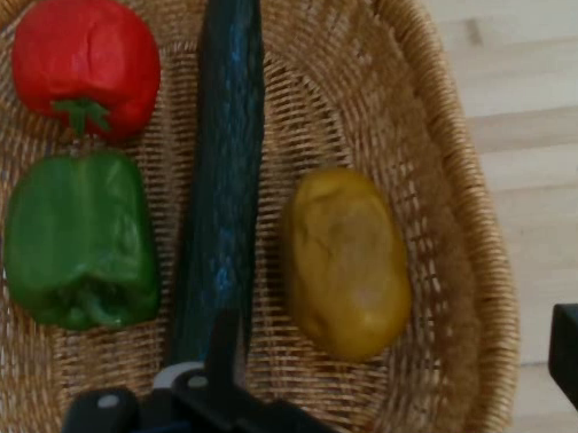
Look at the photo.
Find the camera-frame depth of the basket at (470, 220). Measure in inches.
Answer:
12.3 in
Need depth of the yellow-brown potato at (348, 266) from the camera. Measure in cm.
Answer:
31.0 cm
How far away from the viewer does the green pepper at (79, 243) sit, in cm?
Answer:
31.1 cm
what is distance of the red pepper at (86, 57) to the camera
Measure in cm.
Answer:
35.3 cm
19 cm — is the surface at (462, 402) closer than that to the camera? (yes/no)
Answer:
no
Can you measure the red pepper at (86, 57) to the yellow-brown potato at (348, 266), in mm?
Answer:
172 mm
